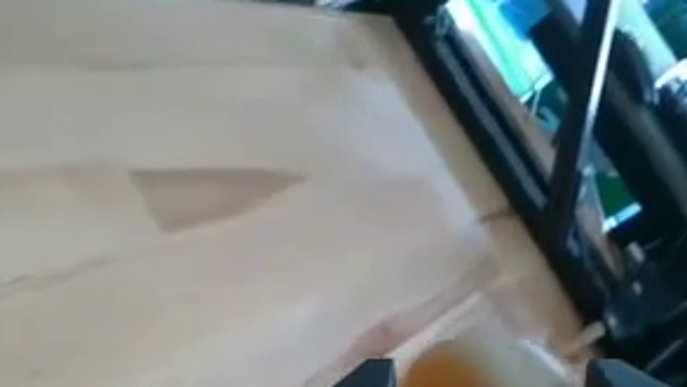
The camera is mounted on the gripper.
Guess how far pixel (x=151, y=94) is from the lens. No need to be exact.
15 inches
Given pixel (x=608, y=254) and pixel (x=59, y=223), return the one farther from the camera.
Pixel (x=608, y=254)
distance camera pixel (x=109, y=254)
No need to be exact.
12 inches
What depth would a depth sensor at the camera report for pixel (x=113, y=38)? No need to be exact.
15 inches
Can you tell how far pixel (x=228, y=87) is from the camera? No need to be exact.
17 inches
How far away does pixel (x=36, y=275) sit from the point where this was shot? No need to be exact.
11 inches
